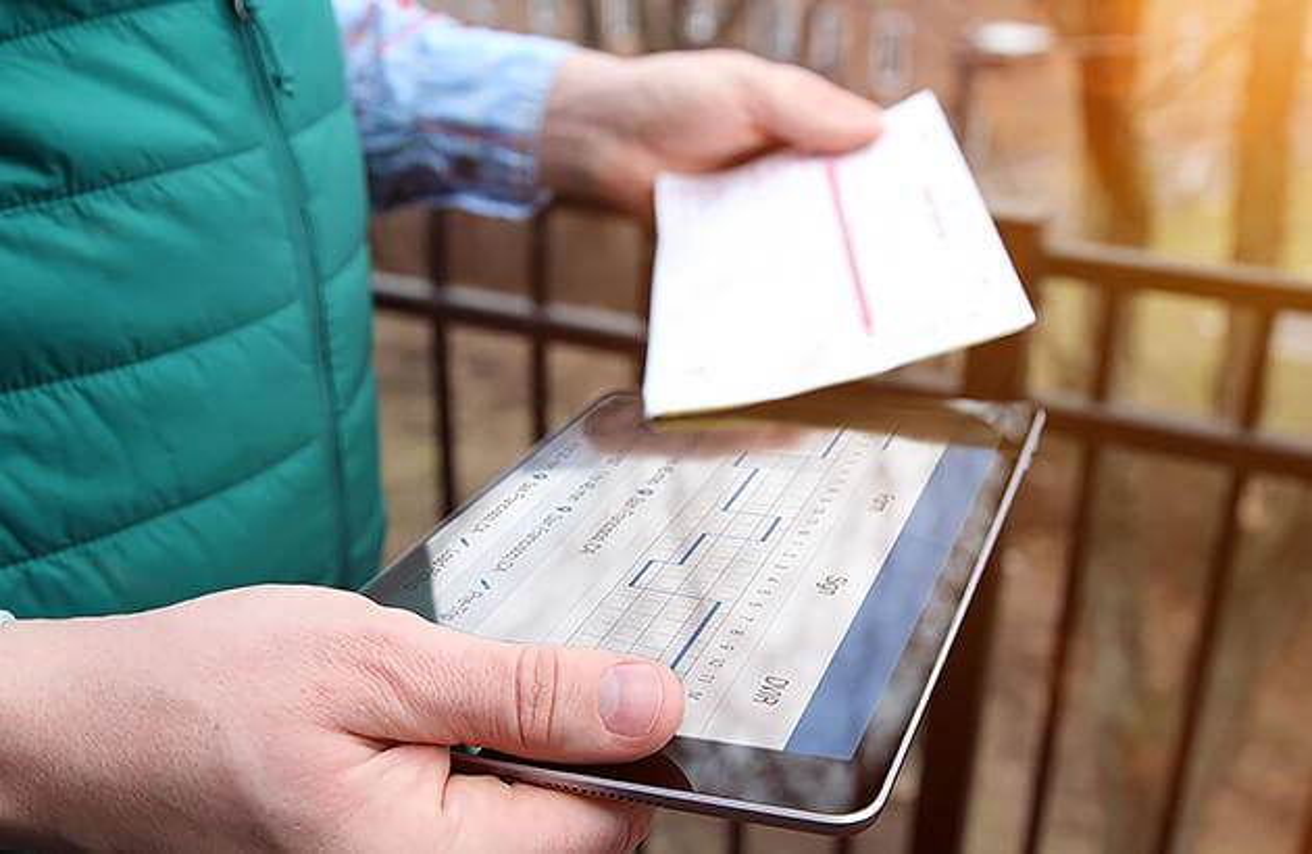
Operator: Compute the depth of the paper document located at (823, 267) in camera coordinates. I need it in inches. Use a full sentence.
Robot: Looking through the camera, the paper document located at (823, 267) is about 24.3 inches away.
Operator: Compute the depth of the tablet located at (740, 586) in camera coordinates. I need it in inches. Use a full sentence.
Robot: Looking through the camera, the tablet located at (740, 586) is about 19.6 inches away.
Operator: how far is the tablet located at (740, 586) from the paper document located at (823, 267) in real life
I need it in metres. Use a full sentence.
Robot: Measured point to point, the paper document located at (823, 267) and the tablet located at (740, 586) are 0.156 metres apart.
